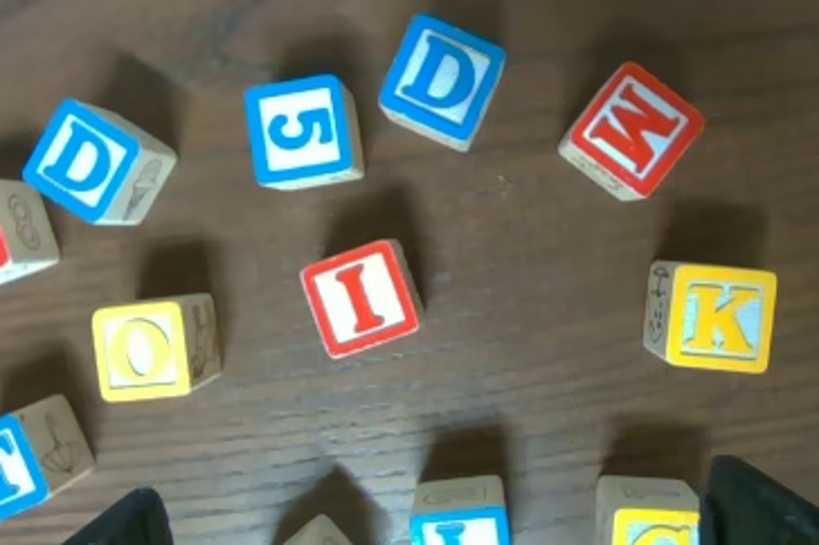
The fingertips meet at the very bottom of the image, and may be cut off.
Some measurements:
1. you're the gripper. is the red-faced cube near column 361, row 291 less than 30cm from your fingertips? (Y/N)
Y
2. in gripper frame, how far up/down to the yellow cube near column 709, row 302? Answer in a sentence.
For the arm to point straight at the yellow cube near column 709, row 302, its up/down shift in the tool frame is 2.8cm down.
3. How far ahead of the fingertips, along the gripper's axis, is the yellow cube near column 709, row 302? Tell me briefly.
12.1cm forward.
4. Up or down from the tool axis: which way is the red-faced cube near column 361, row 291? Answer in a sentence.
In the gripper's frame, the vertical direction toward the red-faced cube near column 361, row 291 is down.
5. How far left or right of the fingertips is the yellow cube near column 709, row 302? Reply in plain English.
Roughly 8.6cm to the right for the yellow cube near column 709, row 302.
